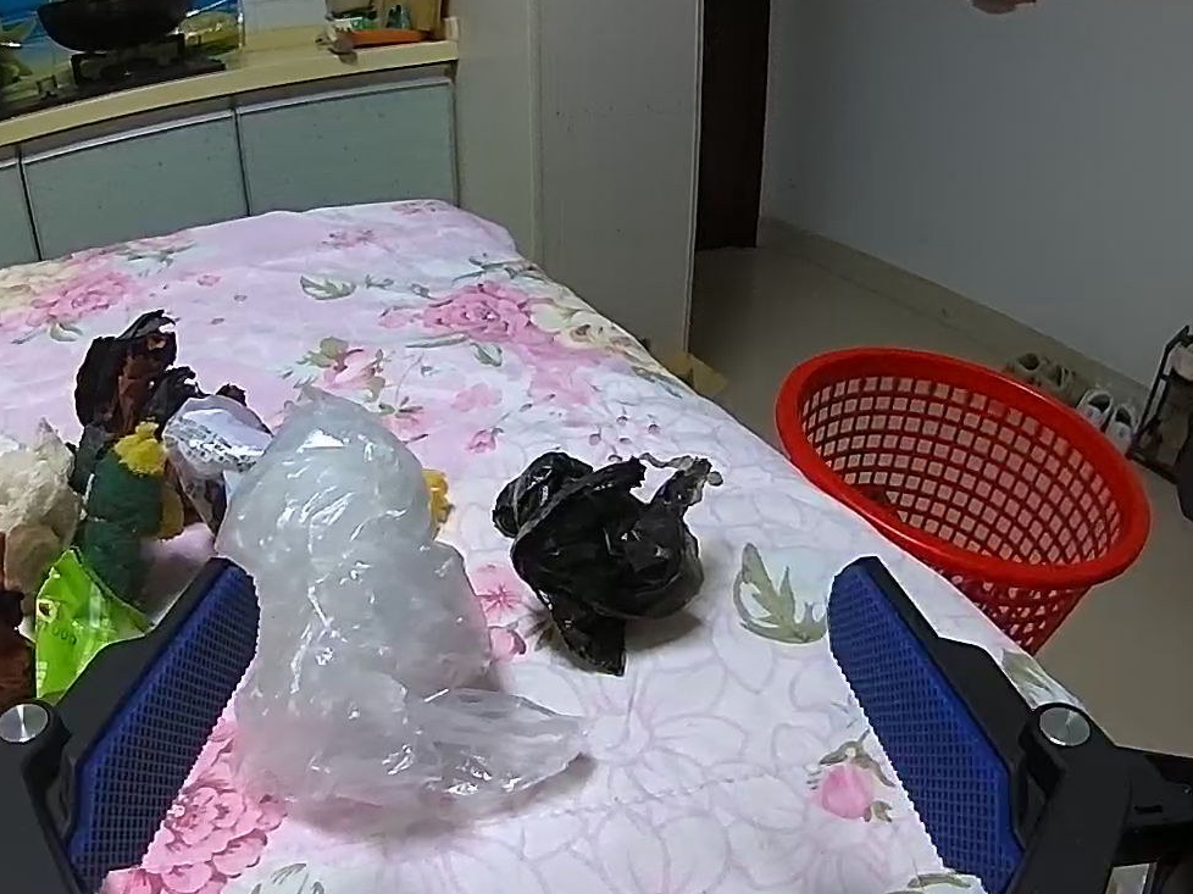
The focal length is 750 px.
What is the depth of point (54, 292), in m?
0.465
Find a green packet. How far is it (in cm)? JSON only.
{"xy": [76, 618], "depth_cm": 16.8}
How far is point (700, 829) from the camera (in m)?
0.157
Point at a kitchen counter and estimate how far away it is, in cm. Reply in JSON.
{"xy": [51, 131], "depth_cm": 93.5}
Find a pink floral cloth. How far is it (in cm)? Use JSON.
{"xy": [600, 875], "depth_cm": 14.7}
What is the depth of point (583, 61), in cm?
104.4
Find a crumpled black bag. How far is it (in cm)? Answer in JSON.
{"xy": [600, 545], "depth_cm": 20.6}
